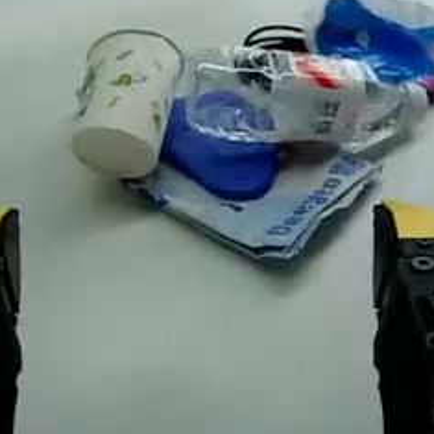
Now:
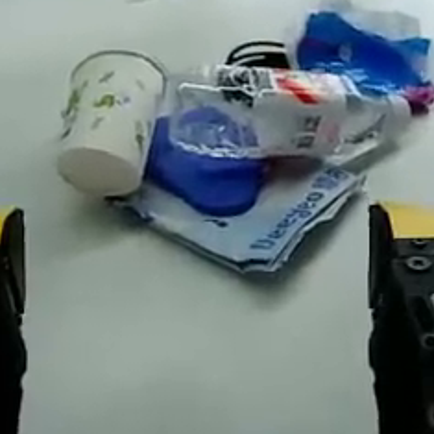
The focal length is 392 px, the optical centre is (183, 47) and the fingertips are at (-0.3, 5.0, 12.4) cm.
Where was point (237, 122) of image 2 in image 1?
[254, 106]
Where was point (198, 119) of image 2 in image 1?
[215, 101]
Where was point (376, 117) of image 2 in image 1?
[393, 105]
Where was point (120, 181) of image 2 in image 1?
[136, 162]
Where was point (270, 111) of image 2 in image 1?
[289, 95]
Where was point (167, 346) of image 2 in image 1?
[178, 332]
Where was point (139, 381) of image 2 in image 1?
[148, 368]
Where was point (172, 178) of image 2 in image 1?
[187, 160]
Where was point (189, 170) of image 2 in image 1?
[205, 153]
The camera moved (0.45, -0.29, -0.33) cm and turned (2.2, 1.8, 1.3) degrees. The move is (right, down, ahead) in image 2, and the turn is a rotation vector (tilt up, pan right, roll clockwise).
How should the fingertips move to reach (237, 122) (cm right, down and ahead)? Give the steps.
Match in image 1: (254, 106)
Lens distortion: small
Without the rotation = (254, 106) rotated by (-2.2, -1.8, -1.3) degrees = (243, 120)
Parallax in x = 243 - 237 = 6 px, too small to triangulate
Depth: about 24.5 cm
Right of the camera = (x - centre x) * depth / focal length = (237 - 183) * 24.5 / 392 = 3.4 cm
Down from the camera = (y - centre y) * depth / focal length = (122 - 47) * 24.5 / 392 = 4.7 cm
Offset = (right, down, depth) - fingertips = (3.4, 4.7, 24.5) - (-0.3, 5.0, 12.4) = (3.7, -0.3, 12.1) cm
Between the fingers? no
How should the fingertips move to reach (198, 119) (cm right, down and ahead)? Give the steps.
Match in image 1: (215, 101)
Lens distortion: small
Without the rotation = (215, 101) rotated by (-2.2, -1.8, -1.3) degrees = (204, 116)
Parallax in x = 204 - 198 = 6 px, too small to triangulate
Depth: about 25.0 cm
Right of the camera = (x - centre x) * depth / focal length = (198 - 183) * 25.0 / 392 = 1.0 cm
Down from the camera = (y - centre y) * depth / focal length = (119 - 47) * 25.0 / 392 = 4.6 cm
Offset = (right, down, depth) - fingertips = (1.0, 4.6, 25.0) - (-0.3, 5.0, 12.4) = (1.3, -0.4, 12.6) cm
Between the fingers? no
